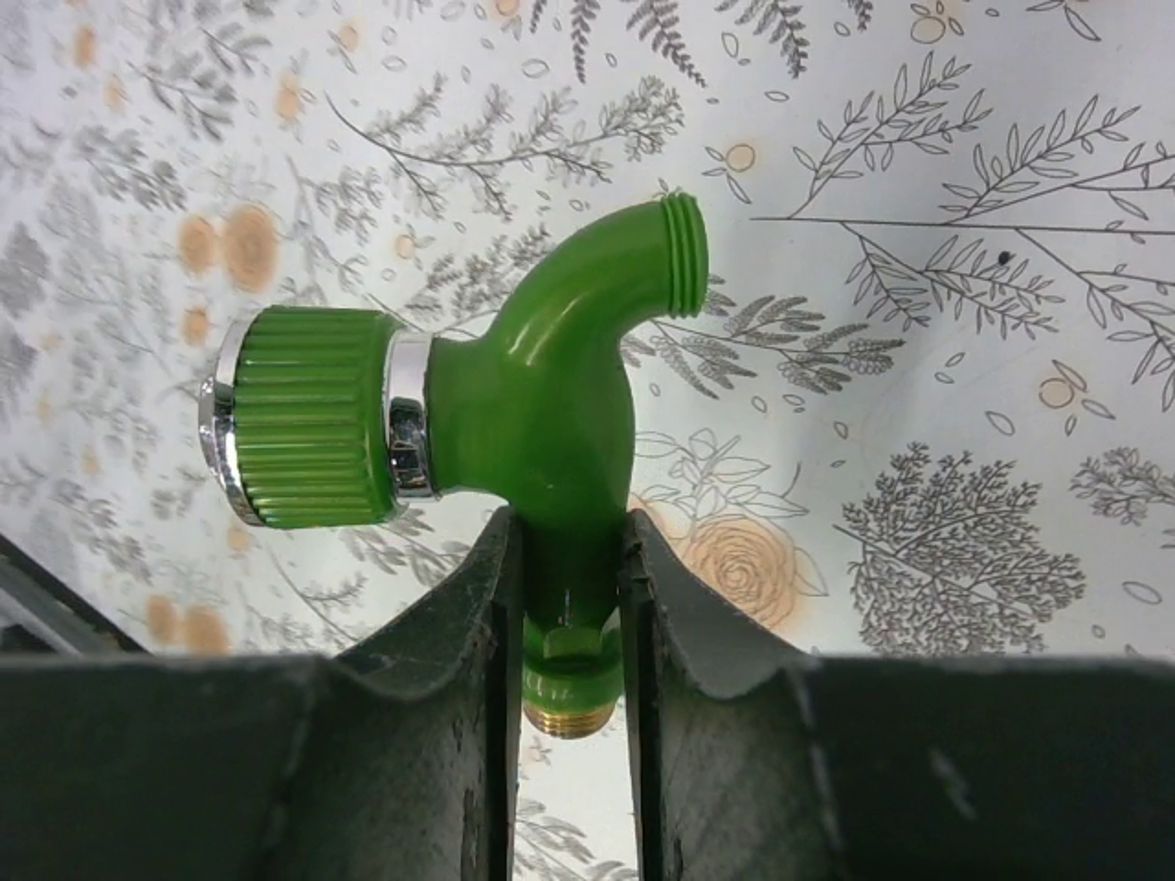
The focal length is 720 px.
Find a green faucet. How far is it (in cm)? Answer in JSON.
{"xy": [340, 417], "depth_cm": 11.0}
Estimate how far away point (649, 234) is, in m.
0.110
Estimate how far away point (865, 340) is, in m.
0.200
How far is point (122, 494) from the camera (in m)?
0.399
